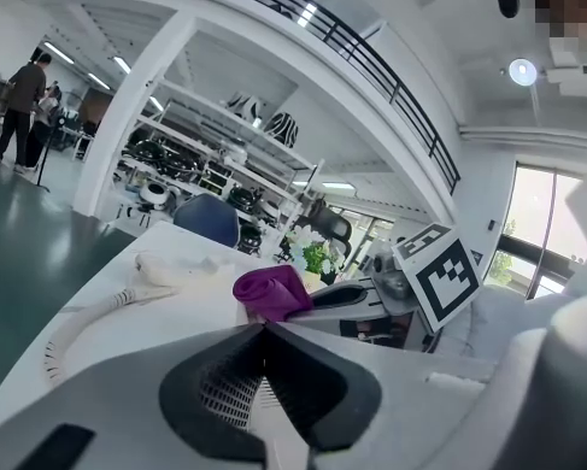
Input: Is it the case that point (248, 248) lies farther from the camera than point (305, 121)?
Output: no
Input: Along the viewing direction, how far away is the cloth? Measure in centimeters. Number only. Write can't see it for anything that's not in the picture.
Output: 18.6
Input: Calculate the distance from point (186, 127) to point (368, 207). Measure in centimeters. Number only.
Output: 600.8
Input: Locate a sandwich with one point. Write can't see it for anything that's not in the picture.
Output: can't see it
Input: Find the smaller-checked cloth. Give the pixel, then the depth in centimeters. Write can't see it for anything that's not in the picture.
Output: can't see it
